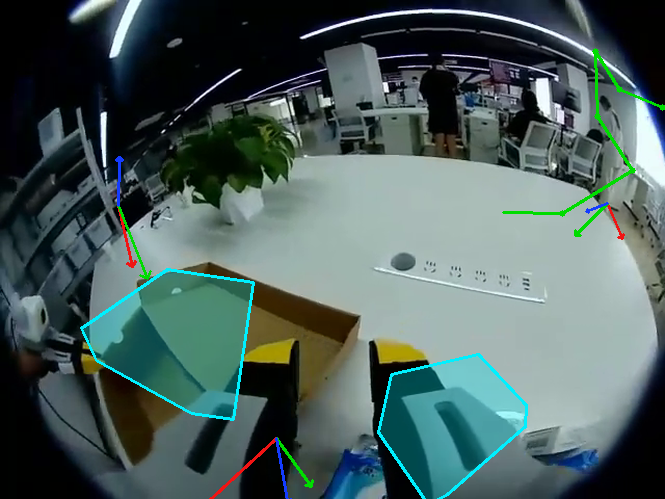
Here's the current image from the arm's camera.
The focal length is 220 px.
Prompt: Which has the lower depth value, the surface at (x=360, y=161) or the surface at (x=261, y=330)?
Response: The surface at (x=261, y=330)

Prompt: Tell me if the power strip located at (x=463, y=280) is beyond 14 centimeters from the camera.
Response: Yes

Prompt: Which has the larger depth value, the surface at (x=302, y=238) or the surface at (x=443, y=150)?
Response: The surface at (x=443, y=150)

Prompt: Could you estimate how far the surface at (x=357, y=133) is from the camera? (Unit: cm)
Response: About 283 centimeters

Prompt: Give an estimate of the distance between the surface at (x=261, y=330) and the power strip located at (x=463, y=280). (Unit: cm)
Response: About 29 centimeters

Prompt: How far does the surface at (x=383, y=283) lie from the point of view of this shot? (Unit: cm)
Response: About 31 centimeters

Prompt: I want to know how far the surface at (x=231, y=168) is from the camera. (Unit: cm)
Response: About 45 centimeters

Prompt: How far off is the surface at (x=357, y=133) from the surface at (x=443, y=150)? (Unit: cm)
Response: About 124 centimeters

